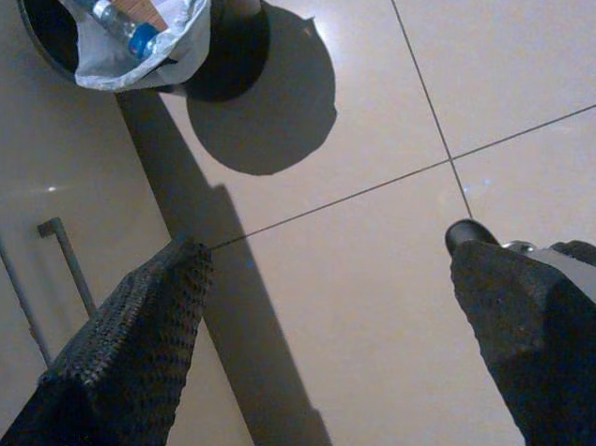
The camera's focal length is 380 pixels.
Depth reading at point (439, 157)? Report lengths in centimeters. A rough figure will do. Tell me briefly.
Answer:
The camera sees point (439, 157) at a depth of 62 cm.
Say which is nearer to the lens: point (546, 90) or point (438, 385). Tell me briefly.
Answer:
Between point (546, 90) and point (438, 385), the one more in the foreground is point (546, 90).
Which is farther out, point (165, 117) or point (557, 290)? Tell me briefly.
Answer:
When point (165, 117) and point (557, 290) are compared by camera distance, the farther is point (165, 117).
